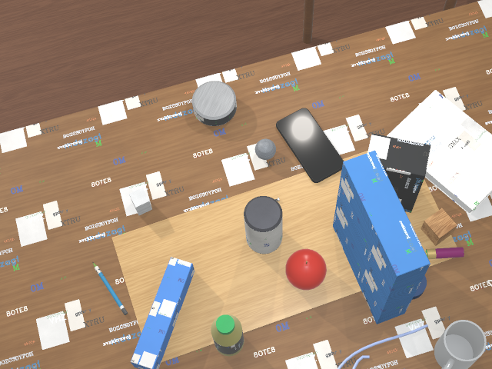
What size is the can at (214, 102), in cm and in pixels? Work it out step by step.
Real size ~ 8.9 cm
Edge pixels: (214, 81), (214, 125)
Size in pixels = 125 - 81 = 44 px
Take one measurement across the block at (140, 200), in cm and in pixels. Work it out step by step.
Real size ~ 4.6 cm
Edge pixels: (135, 190), (146, 212)
Size in pixels = sqrt((146 - 135)**2 + (212 - 190)**2) = 25 px
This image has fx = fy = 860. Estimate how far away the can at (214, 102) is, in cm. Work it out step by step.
Depth = focal length * real size / size in pixels = 860 * 8.9 / 44 = 174.0 cm
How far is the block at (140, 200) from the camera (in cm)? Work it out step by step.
Depth = focal length * real size / size in pixels = 860 * 4.6 / 25 = 158.2 cm
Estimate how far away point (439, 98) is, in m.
1.64
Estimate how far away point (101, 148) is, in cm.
164.6
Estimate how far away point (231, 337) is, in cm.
138.8
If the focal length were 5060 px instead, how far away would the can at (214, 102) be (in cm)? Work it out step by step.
Depth = focal length * real size / size in pixels = 5060 * 8.9 / 44 = 1023.5 cm
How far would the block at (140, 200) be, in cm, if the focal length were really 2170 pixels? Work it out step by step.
Depth = focal length * real size / size in pixels = 2170 * 4.6 / 25 = 399.3 cm
